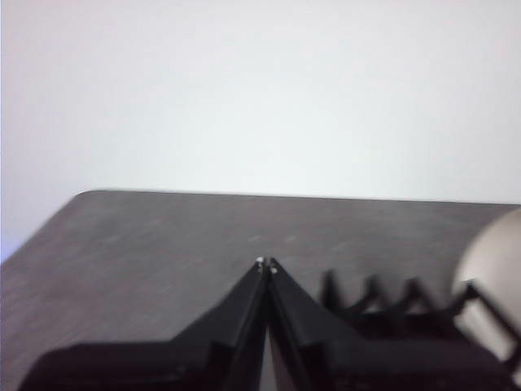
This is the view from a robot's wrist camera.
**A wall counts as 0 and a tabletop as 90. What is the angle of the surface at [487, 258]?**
Around 30 deg

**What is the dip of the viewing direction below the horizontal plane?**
Around 23 deg

